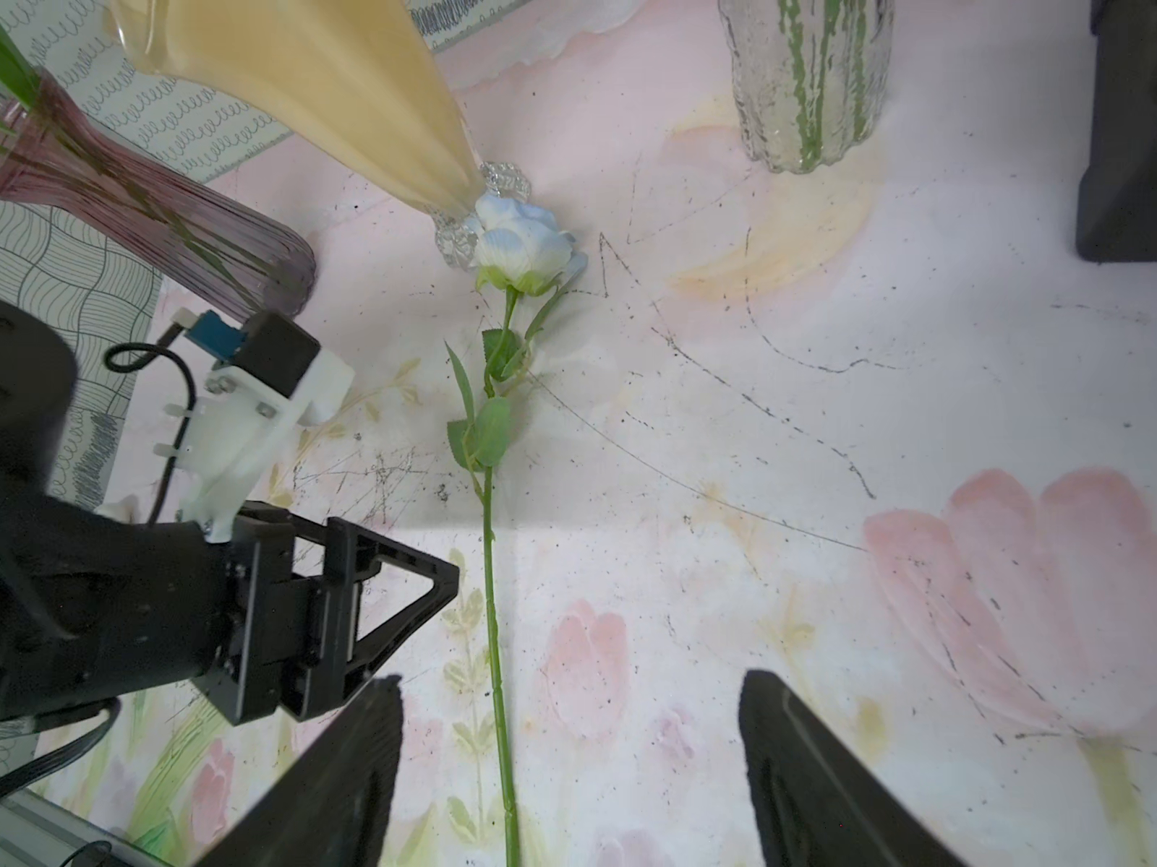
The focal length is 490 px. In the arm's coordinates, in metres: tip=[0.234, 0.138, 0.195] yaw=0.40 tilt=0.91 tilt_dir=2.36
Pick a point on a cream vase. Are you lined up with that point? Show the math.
Cream vase: pixel (329, 88)
Where the gripper would land, going straight down: (726, 651)
Gap right in the image: about -0.146 m
Gap up in the image: about 0.256 m
Image right, in the arm's axes = (cos(yaw), sin(yaw)) = (cos(0.40), sin(0.40)) = (0.921, 0.389)
Image up, in the arm's axes = (-sin(yaw), cos(yaw)) = (-0.389, 0.921)
Move = gap right * image right + gap up * image up = -0.146 * (0.921, 0.389) + 0.256 * (-0.389, 0.921) = (-0.234, 0.179) m
New position = tip + move = (0.234, 0.138) + (-0.234, 0.179) = (0.000, 0.317) m
Distance to move = sqrt((-0.234)^2 + 0.179^2) = 0.295 m
Lined up (within 0.02 m)? 0.295 >= 0.02, so no
